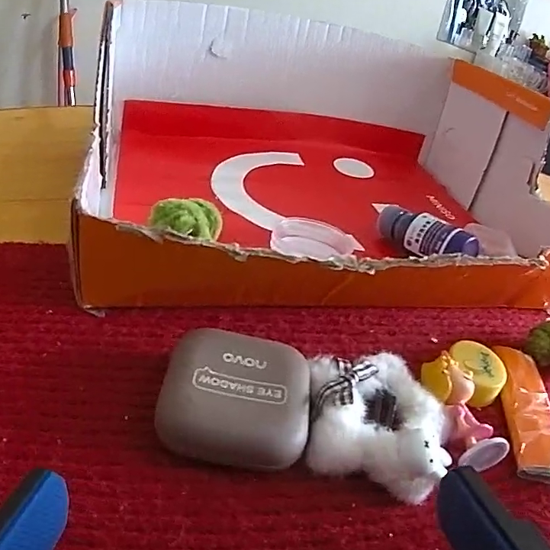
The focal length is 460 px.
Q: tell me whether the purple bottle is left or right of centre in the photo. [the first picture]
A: Right
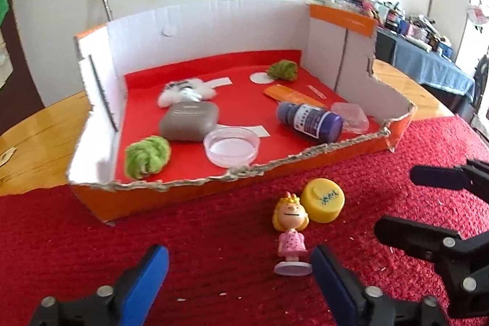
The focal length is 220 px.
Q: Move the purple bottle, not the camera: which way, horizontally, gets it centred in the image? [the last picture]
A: Left
